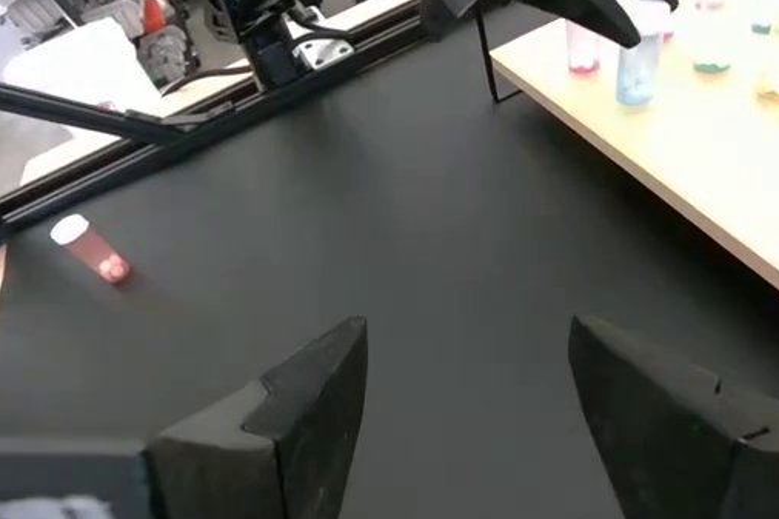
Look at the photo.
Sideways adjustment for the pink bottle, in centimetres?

left: 28.6

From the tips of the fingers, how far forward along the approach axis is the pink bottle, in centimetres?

28.4

